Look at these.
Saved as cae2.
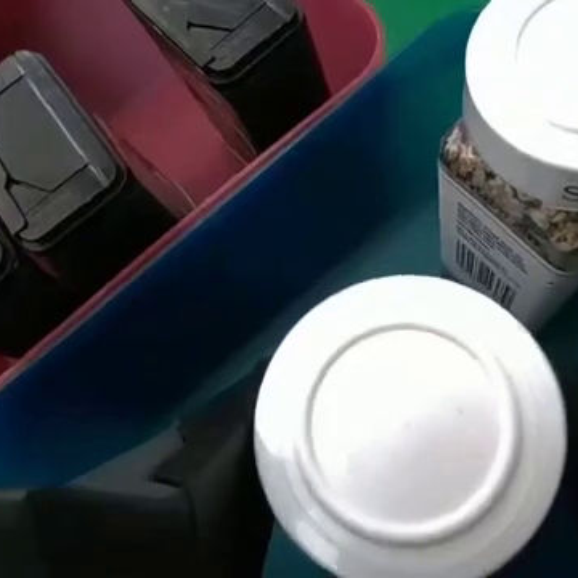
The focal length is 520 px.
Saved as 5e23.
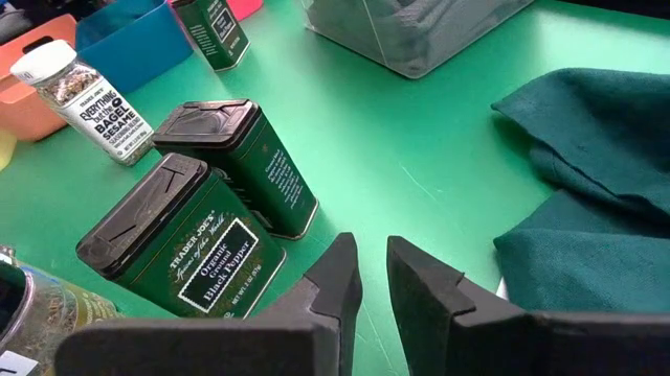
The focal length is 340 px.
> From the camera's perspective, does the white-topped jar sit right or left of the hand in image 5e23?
left
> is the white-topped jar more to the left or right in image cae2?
right
